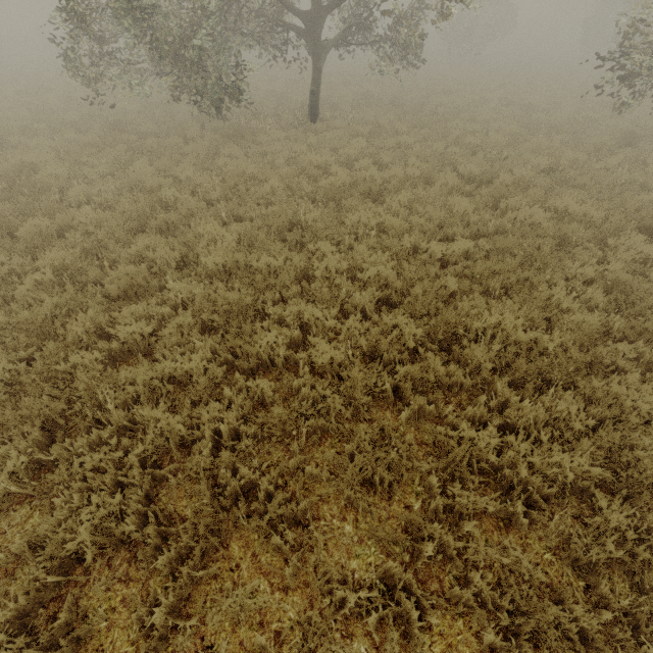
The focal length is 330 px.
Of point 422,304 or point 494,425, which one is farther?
point 422,304

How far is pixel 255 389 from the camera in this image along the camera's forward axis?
3980mm

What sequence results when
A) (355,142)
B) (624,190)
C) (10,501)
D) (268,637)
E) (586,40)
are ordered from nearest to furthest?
(268,637) < (10,501) < (624,190) < (355,142) < (586,40)

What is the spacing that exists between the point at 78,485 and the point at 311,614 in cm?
249

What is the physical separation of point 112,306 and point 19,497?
2.76m

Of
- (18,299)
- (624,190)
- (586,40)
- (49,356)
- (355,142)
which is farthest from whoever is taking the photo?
(586,40)

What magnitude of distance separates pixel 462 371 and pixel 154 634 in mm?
3983

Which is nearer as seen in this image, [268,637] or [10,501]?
[268,637]

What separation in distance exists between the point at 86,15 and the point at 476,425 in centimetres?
1307

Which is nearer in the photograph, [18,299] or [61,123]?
[18,299]

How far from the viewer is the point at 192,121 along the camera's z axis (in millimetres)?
12734

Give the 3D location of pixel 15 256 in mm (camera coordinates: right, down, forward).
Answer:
(-5509, -1239, 5789)

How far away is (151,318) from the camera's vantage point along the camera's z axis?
4895 mm

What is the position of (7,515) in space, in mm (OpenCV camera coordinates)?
(-3170, 1882, 3246)

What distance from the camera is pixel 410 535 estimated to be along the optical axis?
10.3ft

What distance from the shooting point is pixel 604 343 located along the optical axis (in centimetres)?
459

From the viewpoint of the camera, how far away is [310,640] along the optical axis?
8.16 feet

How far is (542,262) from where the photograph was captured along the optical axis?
5.98 m

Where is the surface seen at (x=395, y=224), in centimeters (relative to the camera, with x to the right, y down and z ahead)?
(139, -205, 659)

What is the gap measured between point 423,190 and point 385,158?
2.52m

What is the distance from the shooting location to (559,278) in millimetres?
5633

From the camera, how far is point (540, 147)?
10.5 metres

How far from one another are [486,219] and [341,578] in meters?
7.25
